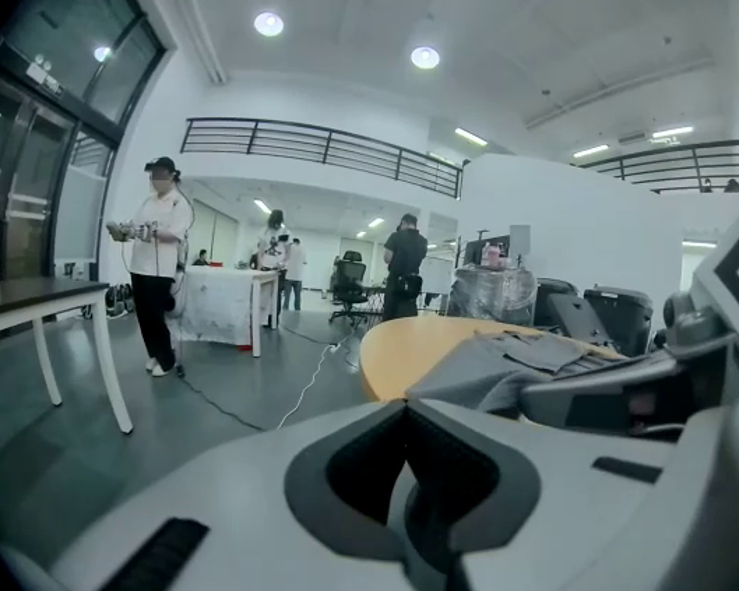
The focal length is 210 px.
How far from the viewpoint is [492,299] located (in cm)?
139.8

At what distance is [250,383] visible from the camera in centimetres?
146.7

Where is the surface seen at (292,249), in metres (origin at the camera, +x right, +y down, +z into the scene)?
(-1.724, -1.018, 4.603)

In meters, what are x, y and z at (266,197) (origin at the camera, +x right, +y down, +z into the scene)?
(-2.579, -2.366, 4.751)

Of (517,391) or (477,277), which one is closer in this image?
(517,391)

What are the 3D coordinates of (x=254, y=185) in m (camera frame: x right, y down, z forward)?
(-2.399, -2.231, 3.866)

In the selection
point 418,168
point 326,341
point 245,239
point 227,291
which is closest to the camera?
point 227,291

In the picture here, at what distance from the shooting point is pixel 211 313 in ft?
5.74

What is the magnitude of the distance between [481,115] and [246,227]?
7.95m

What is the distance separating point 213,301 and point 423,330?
190.9 cm

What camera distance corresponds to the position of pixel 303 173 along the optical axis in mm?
3652

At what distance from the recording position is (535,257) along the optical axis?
239.3cm

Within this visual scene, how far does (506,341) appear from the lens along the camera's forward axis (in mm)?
595

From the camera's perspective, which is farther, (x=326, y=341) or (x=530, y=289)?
(x=326, y=341)

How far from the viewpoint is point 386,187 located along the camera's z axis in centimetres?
399.0

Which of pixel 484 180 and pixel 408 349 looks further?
pixel 484 180

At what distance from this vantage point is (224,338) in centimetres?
183.6

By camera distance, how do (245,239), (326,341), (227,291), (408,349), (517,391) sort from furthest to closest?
(245,239) → (326,341) → (227,291) → (408,349) → (517,391)

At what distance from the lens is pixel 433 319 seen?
0.88 m

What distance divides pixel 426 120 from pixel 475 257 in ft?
12.29

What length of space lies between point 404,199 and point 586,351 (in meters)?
4.24

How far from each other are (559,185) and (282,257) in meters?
3.94

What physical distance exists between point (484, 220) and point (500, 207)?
0.44 m
